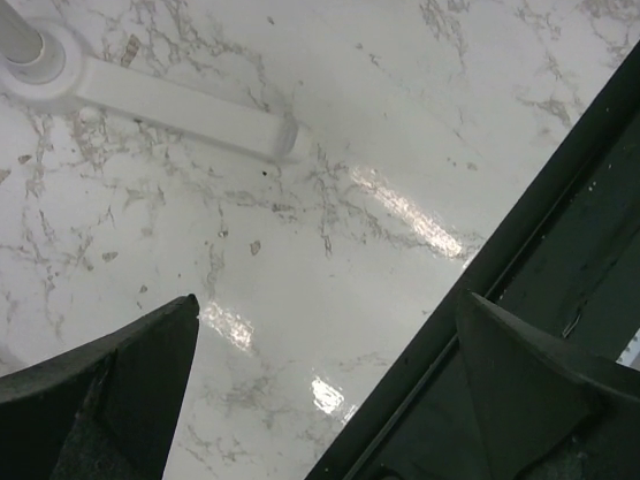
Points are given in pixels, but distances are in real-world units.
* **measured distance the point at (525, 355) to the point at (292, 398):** 0.273 m.
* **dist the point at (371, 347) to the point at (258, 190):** 0.148 m.
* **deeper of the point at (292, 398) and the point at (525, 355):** The point at (292, 398).
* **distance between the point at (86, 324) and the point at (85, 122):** 0.145 m.
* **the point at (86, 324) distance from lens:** 0.327 m.
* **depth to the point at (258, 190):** 0.340 m.
